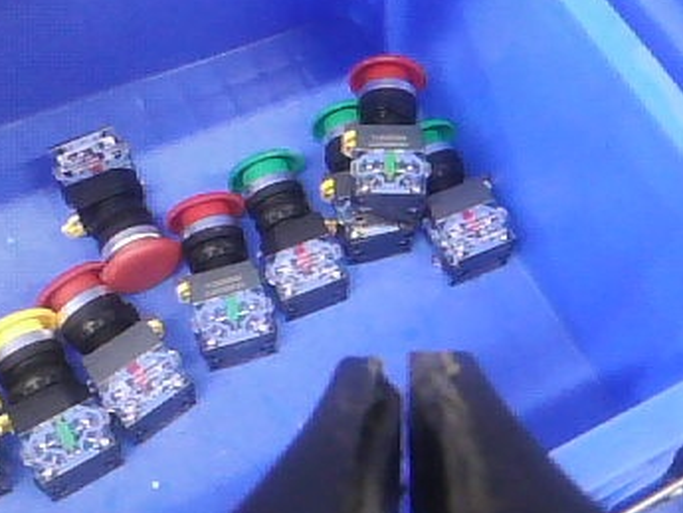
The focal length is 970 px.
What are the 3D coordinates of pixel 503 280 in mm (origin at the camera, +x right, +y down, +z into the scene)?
(80, 12, 477)

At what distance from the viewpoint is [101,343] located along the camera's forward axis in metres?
0.435

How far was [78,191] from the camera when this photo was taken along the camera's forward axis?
0.466 metres

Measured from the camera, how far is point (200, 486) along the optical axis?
1.416 feet

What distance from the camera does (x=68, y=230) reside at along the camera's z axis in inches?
18.70

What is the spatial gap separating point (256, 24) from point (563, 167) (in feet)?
0.686

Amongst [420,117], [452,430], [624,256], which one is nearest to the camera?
[452,430]

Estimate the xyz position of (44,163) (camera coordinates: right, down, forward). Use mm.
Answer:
(-151, -48, 505)

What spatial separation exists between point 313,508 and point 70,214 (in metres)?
0.427

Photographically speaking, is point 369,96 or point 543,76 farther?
point 369,96

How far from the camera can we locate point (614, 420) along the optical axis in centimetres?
28.4

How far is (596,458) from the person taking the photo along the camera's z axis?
0.278 meters

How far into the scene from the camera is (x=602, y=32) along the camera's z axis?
0.354 metres

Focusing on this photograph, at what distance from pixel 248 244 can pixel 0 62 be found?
0.479 ft

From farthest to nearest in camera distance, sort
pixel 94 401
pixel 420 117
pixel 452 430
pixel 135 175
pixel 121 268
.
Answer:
pixel 420 117, pixel 135 175, pixel 121 268, pixel 94 401, pixel 452 430

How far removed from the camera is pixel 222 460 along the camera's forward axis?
1.433 ft

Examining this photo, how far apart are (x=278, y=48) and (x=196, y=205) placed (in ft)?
0.424

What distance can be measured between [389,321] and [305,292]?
0.046m

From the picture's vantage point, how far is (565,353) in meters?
0.460

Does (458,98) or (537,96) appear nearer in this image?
(537,96)

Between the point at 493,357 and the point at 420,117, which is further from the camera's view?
the point at 420,117

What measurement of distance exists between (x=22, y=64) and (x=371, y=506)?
16.75 inches

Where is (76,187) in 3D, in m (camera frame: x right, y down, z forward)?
(-0.125, -0.033, 0.467)
